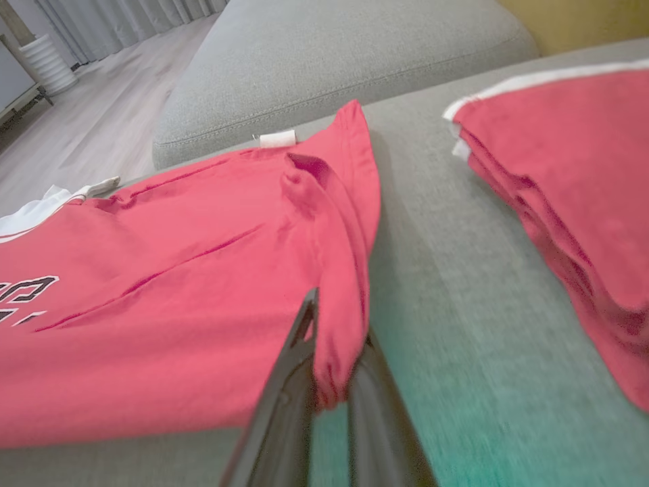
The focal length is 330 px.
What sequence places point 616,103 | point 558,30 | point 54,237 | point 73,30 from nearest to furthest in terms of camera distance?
point 616,103, point 54,237, point 558,30, point 73,30

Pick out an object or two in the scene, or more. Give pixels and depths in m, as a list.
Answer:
- red garment (164, 325): 0.138 m

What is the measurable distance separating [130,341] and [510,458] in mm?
147

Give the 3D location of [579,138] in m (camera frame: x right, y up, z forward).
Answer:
(0.101, 0.042, 0.132)

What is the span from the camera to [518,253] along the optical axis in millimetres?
142

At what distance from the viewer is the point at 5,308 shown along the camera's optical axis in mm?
194

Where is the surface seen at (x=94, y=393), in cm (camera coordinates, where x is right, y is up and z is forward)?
(-9.1, -5.9, 12.6)

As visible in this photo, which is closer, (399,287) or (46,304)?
(399,287)

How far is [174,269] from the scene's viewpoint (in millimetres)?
172

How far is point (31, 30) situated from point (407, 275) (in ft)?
12.87

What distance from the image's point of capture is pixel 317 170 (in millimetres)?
172

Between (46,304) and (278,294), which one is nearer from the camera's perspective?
(278,294)

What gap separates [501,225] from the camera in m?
0.15

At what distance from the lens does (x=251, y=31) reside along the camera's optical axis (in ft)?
1.96

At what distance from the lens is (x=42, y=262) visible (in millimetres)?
223

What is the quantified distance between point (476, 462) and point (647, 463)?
48mm

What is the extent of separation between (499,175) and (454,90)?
0.552 feet

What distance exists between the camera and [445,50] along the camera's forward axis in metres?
0.41
